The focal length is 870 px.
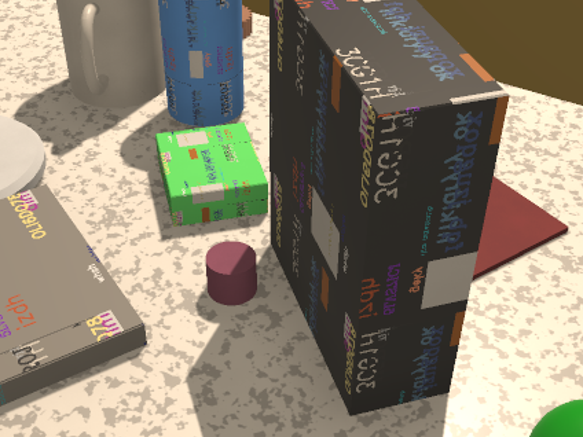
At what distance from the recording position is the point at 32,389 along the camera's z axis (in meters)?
0.508

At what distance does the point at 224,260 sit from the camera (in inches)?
22.20

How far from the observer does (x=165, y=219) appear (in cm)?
64.1

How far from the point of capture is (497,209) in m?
0.647

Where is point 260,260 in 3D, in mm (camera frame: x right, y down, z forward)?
(-22, 29, 606)

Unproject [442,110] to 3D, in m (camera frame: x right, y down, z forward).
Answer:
(0.065, -0.047, 0.383)

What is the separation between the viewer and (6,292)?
0.551 metres

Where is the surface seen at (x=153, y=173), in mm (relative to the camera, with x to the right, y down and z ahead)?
(-109, -35, 685)

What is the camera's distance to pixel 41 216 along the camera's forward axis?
0.612 metres

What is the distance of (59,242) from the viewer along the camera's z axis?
590 mm

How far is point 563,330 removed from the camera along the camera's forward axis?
55.8 centimetres

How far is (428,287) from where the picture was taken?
0.452 m
